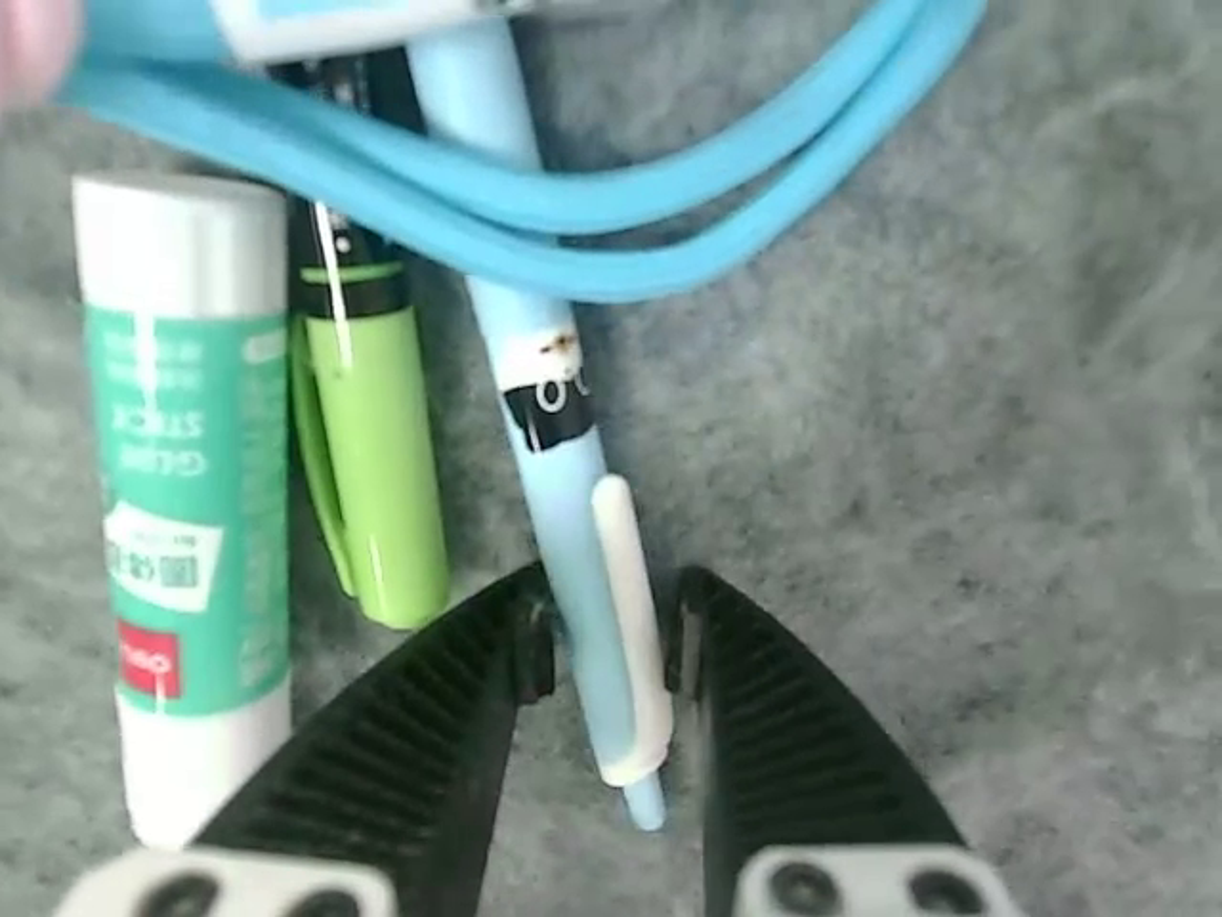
Query: Would a line sliding down from the top of the photo reach the green highlighter at pixel (358, 373) before the light blue pen at pixel (464, 65)?
Result: no
Query: If I poke the green highlighter at pixel (358, 373) on its left side, will it slide toward the centre of the photo?
Result: yes
